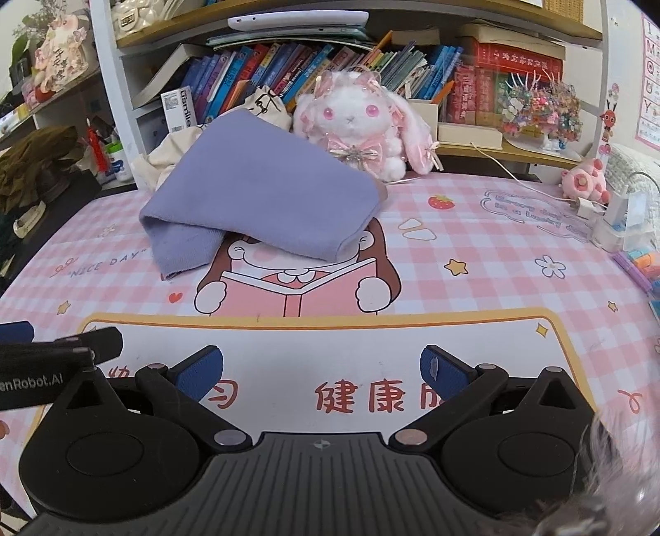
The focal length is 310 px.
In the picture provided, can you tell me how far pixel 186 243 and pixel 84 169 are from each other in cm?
57.9

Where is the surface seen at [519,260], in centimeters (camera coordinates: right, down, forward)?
(22.4, -1.7, 29.5)

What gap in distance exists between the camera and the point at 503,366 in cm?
20.5

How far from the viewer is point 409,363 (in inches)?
8.75

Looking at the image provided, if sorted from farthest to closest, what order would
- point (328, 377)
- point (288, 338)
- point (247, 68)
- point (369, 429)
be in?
1. point (247, 68)
2. point (288, 338)
3. point (328, 377)
4. point (369, 429)

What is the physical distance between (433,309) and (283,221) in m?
0.18

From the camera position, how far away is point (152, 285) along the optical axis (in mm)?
319

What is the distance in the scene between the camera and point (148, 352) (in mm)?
248

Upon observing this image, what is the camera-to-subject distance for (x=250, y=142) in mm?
353

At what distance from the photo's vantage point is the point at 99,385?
66 millimetres

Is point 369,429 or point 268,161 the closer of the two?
point 369,429

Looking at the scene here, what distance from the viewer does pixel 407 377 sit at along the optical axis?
21.3 cm

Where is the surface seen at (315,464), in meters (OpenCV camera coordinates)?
(-0.001, 0.035, 0.050)

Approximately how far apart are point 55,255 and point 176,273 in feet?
1.09

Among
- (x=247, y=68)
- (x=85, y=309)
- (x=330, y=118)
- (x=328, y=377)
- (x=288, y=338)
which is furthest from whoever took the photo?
(x=247, y=68)

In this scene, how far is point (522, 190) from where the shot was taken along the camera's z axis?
1.372 feet

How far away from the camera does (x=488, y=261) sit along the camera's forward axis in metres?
0.30

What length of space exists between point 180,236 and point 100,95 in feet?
2.68

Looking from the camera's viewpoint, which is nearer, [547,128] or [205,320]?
[205,320]

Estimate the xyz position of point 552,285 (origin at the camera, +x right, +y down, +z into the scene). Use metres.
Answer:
(0.248, 0.011, 0.261)

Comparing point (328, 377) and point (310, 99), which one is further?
point (310, 99)

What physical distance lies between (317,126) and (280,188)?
0.14 metres

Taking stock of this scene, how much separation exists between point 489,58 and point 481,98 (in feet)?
0.28
